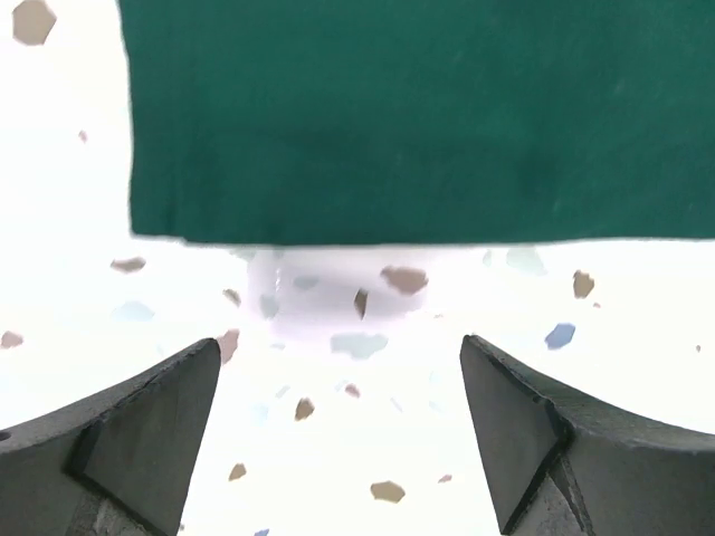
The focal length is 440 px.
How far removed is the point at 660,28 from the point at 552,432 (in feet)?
0.577

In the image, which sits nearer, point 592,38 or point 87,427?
point 87,427

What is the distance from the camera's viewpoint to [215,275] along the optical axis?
0.188m

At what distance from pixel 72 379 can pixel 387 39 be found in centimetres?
20.2

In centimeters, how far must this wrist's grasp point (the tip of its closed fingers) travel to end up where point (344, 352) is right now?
5.4

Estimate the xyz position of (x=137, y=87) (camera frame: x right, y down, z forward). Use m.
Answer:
(-0.088, -0.071, 0.167)

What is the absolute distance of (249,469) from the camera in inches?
8.46

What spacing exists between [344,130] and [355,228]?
40 mm

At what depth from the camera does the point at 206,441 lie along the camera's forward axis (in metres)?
0.210

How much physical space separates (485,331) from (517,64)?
11.4cm

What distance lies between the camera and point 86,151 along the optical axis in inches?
6.78

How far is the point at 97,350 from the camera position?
194 millimetres

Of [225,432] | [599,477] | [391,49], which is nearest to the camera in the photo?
[599,477]

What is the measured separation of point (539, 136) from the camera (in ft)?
0.590

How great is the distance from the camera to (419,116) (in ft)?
0.575

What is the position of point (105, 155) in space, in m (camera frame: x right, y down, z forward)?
(-0.104, -0.047, 0.173)

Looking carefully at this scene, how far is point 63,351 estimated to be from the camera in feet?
0.636

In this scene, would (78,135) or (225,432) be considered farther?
(225,432)

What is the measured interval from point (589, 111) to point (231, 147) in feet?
0.483

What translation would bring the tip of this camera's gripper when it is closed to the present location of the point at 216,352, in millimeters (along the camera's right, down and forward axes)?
(-42, 3, -2)

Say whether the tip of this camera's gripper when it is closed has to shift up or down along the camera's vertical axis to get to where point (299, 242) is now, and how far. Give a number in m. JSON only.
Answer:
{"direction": "up", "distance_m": 0.037}

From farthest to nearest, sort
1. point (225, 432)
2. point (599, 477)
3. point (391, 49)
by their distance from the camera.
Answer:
point (225, 432) > point (391, 49) > point (599, 477)

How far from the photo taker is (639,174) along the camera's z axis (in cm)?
18.6

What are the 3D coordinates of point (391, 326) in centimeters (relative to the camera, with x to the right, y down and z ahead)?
(1.2, 2.5, 19.9)

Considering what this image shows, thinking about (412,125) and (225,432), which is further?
(225,432)

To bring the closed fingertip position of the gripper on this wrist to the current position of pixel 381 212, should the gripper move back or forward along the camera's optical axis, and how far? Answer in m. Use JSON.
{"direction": "forward", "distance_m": 0.036}

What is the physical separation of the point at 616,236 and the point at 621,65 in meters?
0.071
